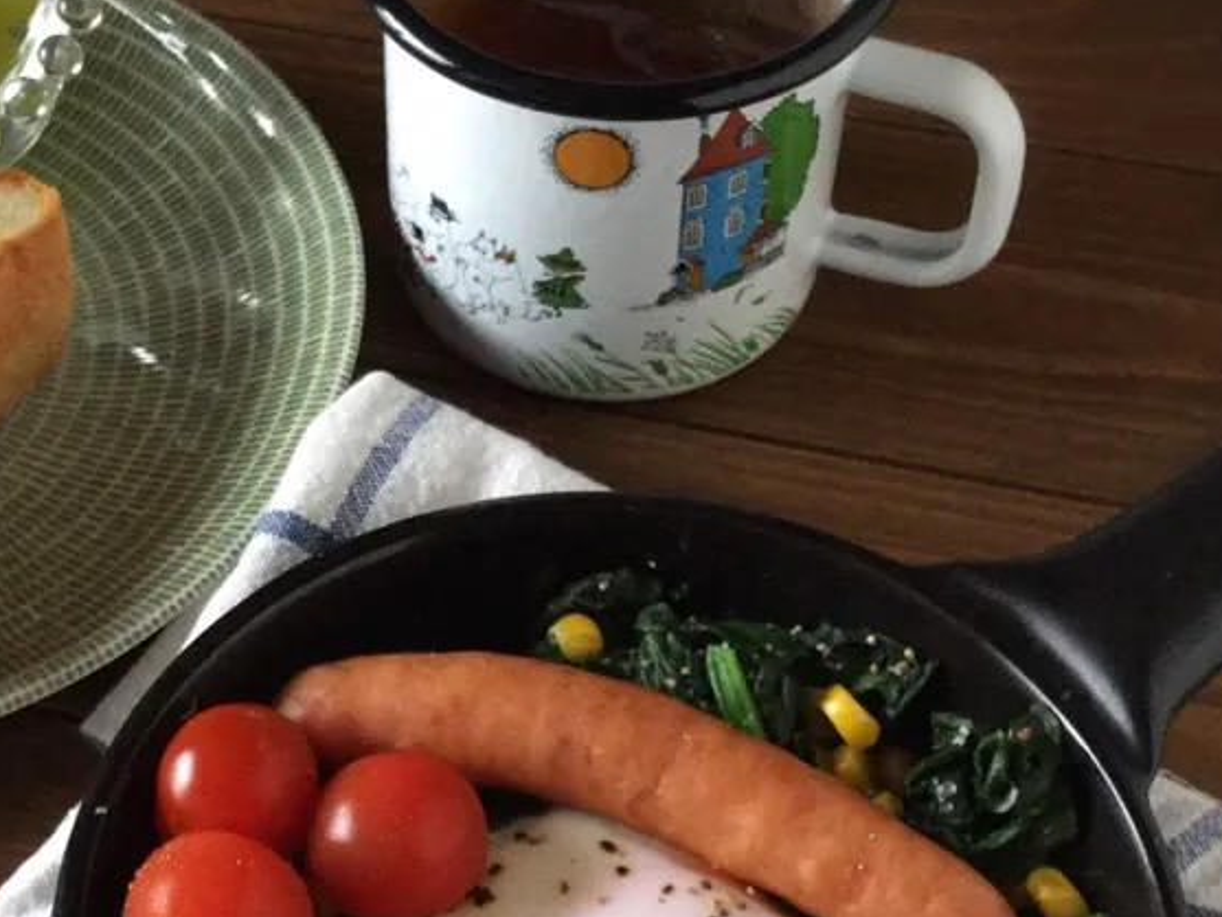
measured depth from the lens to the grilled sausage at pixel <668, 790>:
508 mm
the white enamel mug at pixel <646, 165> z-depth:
548 mm
